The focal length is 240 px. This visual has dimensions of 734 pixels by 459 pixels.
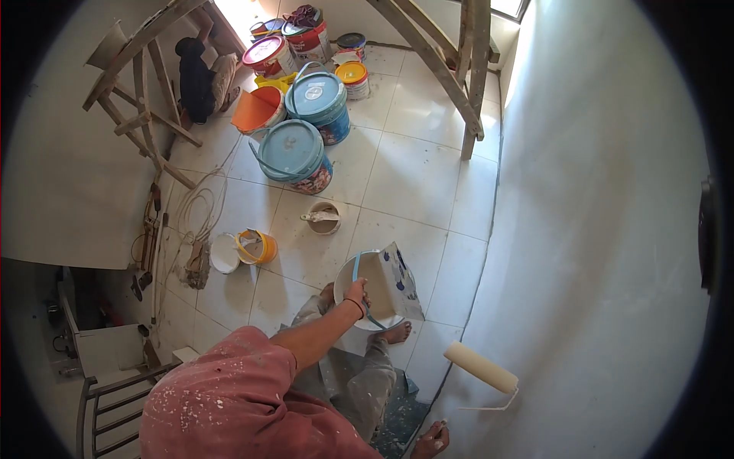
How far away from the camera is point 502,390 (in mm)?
438

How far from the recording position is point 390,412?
46.90 inches

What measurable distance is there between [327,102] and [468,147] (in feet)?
2.590

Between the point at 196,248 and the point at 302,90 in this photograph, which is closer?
the point at 302,90

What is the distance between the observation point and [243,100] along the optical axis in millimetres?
1063

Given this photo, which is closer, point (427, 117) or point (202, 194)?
point (427, 117)

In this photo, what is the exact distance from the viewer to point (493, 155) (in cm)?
129.7

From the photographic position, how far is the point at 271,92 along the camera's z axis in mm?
1055

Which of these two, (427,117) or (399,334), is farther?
(427,117)

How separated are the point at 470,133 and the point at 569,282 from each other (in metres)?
0.867

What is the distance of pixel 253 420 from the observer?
12.9 centimetres

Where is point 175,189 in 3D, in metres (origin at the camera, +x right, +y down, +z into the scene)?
(-1.698, -0.429, 1.645)

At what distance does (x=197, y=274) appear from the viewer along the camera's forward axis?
1.462m

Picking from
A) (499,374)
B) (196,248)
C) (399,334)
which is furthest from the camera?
(196,248)

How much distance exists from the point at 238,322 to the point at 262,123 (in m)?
1.281

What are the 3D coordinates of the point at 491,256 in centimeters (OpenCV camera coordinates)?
(70.4, 11.1, 111.6)

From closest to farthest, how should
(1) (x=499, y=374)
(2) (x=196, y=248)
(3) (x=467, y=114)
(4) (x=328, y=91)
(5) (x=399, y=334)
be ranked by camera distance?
1. (1) (x=499, y=374)
2. (3) (x=467, y=114)
3. (4) (x=328, y=91)
4. (5) (x=399, y=334)
5. (2) (x=196, y=248)

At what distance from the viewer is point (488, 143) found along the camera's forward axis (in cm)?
139.3

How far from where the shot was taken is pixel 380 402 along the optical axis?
602 mm

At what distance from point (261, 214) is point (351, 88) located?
0.994 meters

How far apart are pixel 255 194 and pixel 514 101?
1793 mm

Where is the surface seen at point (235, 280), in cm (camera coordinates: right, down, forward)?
(-83.1, 29.6, 141.0)

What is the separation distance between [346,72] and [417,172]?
31.34 inches
